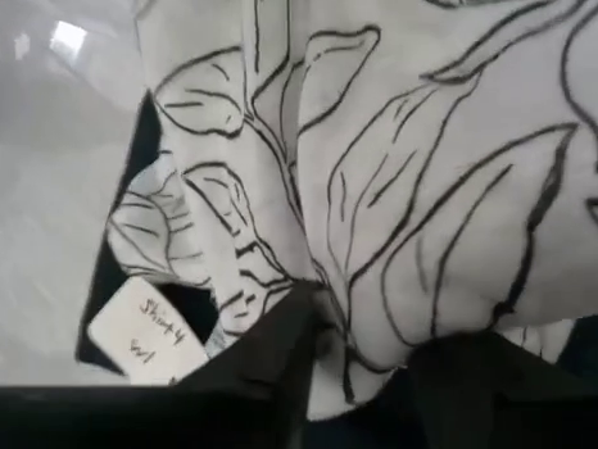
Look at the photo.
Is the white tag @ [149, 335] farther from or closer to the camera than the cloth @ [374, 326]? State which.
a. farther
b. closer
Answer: a
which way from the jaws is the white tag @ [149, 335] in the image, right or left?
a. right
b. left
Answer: b
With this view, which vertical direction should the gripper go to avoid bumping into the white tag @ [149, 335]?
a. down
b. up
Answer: b
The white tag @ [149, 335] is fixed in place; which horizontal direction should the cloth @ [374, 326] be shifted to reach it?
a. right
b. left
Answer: b
